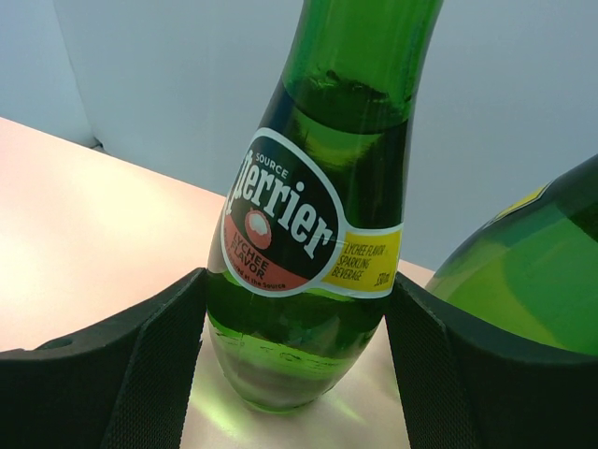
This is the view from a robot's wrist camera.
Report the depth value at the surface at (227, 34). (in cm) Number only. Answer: 49.6
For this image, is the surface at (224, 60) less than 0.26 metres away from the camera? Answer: no
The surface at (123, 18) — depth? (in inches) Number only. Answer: 23.2
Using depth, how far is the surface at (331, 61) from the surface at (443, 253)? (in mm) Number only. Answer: 495
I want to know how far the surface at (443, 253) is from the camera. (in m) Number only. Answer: 0.521
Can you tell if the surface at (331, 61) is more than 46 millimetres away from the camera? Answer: yes
